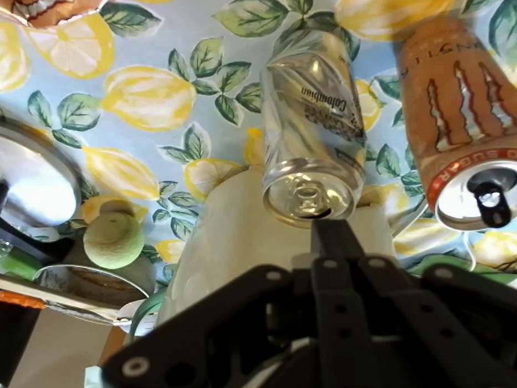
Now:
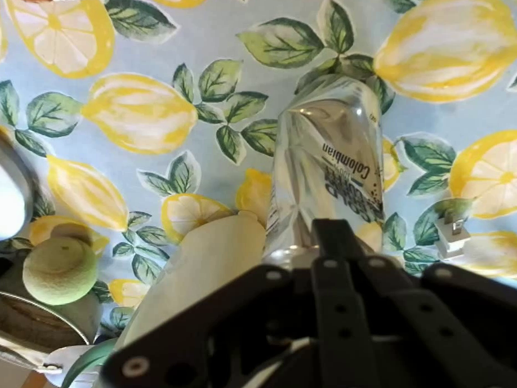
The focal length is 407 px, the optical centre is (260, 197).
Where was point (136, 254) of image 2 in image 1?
[172, 217]
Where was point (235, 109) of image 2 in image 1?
[225, 79]
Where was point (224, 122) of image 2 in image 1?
[219, 92]
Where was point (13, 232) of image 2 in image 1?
[69, 215]
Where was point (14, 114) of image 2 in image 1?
[49, 117]
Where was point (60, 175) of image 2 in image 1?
[96, 161]
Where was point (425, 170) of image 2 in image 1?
[402, 102]
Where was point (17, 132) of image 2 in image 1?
[54, 131]
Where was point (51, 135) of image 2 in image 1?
[81, 130]
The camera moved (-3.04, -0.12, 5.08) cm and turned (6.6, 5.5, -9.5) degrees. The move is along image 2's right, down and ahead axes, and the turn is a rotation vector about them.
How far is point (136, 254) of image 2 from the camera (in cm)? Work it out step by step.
Same point in image 1: (172, 217)
Lens distortion: small
With the camera's turn undone = (172, 217) rotated by (-6.6, -5.5, 9.5) degrees = (123, 247)
Shift in x = 123 - 136 = -13 px
Pixels from centre = 123 - 260 = -137 px
Depth = (focal length * move right - pixels from centre * move ahead) / shift = (407 * (-3.04) - (-137) * 5.08) / (-13) = (-1237.28 - (-695.96)) / (-13) = -541.32 / (-13) = 41.6 cm
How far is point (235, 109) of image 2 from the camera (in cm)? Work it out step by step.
Same point in image 1: (225, 79)
Lens distortion: small
With the camera's turn undone = (225, 79) rotated by (-6.6, -5.5, 9.5) degrees = (203, 120)
Shift in x = 203 - 235 = -32 px
Pixels from centre = 203 - 260 = -57 px
Depth = (focal length * move right - pixels from centre * move ahead) / shift = (407 * (-3.04) - (-57) * 5.08) / (-32) = (-1237.28 - (-289.56)) / (-32) = -947.72 / (-32) = 29.6 cm
